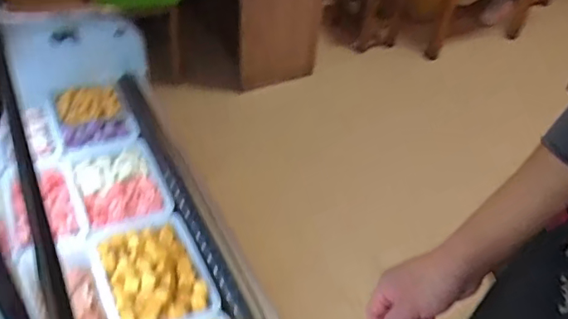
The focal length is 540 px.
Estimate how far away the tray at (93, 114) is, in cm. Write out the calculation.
Edges: (57, 122), (126, 107)
True span ≈ 17.1 cm
Span in the image = √((126 − 57)² + (122 − 107)²) = 71 px
Depth = focal length × true span ÷ span in the image = 540 × 17.1 ÷ 71 = 130.1 cm
